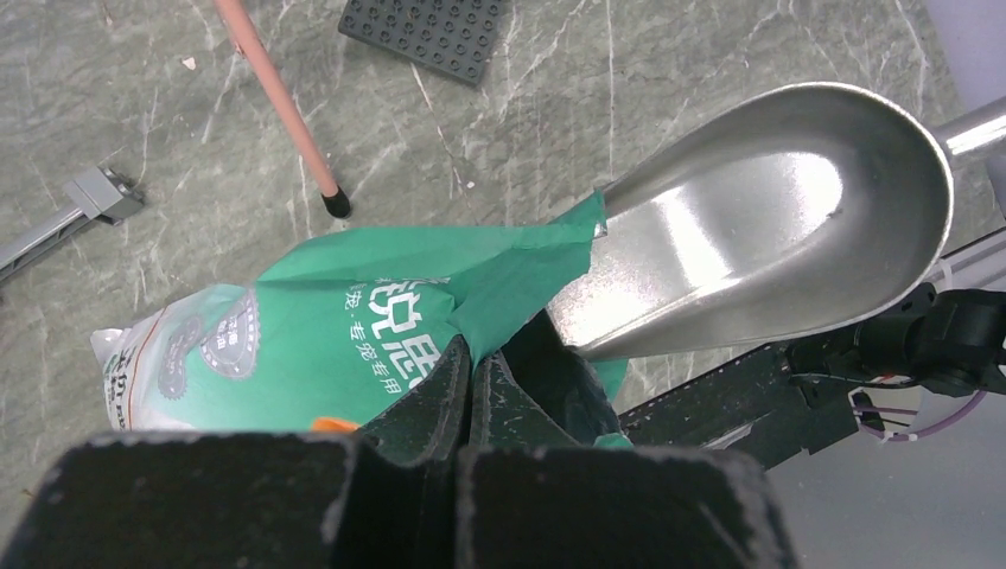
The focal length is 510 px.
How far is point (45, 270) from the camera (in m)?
0.40
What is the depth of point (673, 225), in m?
0.19
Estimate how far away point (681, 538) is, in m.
0.03
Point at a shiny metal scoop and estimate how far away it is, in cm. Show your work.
Location: (781, 218)
Edge pixels: (763, 94), (792, 336)
Span in pixels = √((792 − 763)² + (336 − 94)²) = 244 px
Real span ≈ 8.0 cm
Distance from the camera = focal length × real span ÷ span in pixels = 510 × 8.0 ÷ 244 = 16.7 cm
